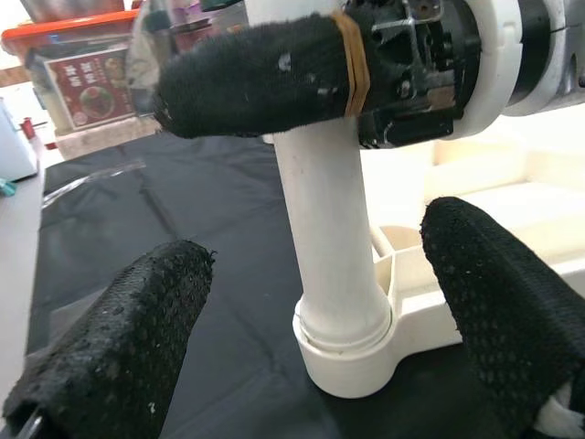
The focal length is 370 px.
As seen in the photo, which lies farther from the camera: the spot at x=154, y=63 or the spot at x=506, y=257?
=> The spot at x=154, y=63, it's more distant.
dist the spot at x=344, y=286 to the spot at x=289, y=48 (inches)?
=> About 4.6 inches.
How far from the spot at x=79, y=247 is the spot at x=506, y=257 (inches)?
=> approx 17.5 inches
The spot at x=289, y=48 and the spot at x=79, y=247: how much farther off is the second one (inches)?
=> Just about 12.5 inches.
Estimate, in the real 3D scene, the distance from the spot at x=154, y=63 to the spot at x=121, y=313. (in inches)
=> Best guess: 46.3 inches.
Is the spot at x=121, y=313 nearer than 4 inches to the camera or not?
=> yes
